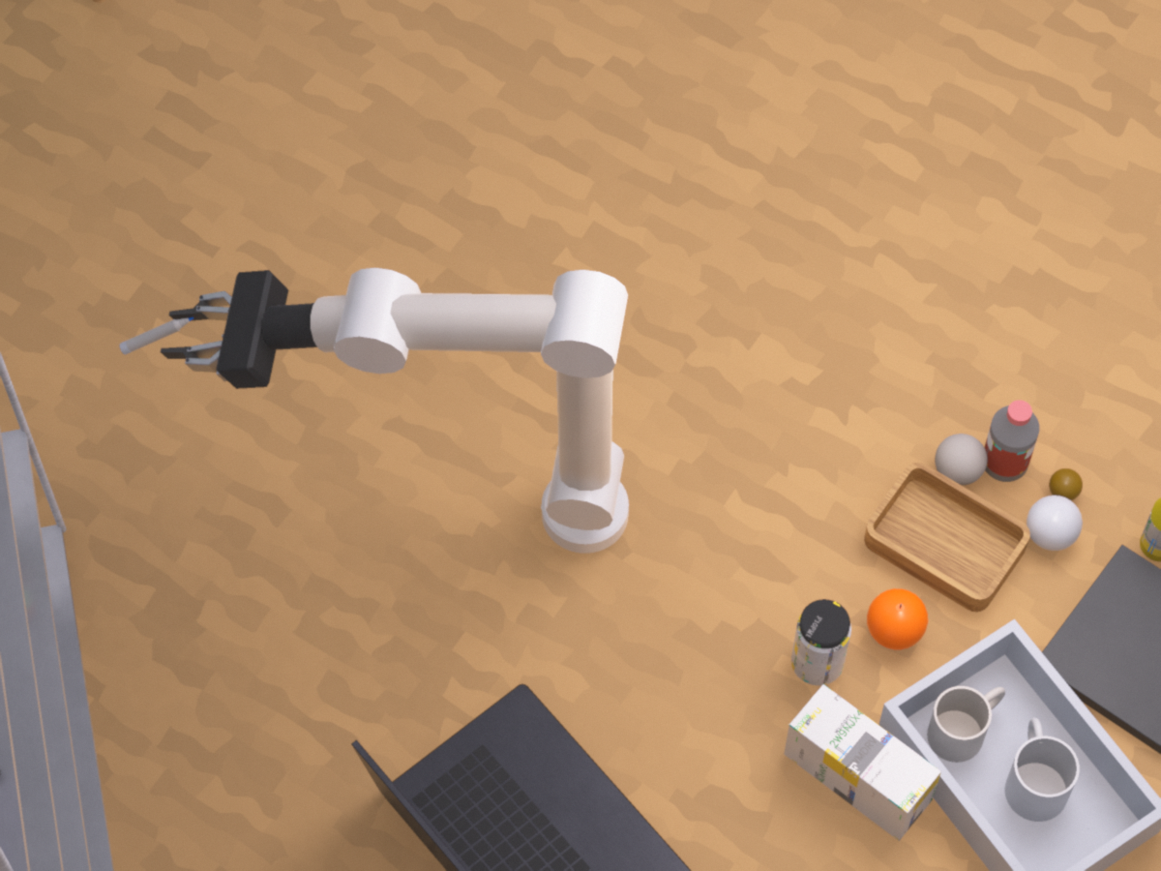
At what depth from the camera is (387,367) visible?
3.24m

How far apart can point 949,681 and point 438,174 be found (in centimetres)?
100.1

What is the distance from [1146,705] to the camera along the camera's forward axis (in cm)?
346.3

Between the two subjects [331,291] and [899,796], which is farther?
[331,291]

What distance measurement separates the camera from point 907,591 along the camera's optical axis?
11.463ft

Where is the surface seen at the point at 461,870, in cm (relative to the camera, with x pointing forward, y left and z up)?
(316.8, 13.3, -48.9)

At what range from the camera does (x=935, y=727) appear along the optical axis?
340.6cm

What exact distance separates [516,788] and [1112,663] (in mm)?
754

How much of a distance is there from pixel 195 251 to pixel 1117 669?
4.378 ft

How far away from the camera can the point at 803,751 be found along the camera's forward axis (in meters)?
3.40

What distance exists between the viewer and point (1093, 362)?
12.176 feet

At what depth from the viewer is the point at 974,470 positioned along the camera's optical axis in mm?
3580

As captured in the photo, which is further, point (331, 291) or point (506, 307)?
point (331, 291)

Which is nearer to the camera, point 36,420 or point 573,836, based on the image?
point 573,836

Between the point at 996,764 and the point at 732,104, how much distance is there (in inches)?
40.05

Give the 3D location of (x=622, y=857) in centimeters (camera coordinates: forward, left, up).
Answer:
(338.3, -5.1, -50.7)

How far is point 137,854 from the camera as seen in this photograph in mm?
3397

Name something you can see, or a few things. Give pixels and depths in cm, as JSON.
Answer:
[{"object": "ball", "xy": [961, 459], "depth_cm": 357.4}, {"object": "box", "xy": [861, 762], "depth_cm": 334.6}]
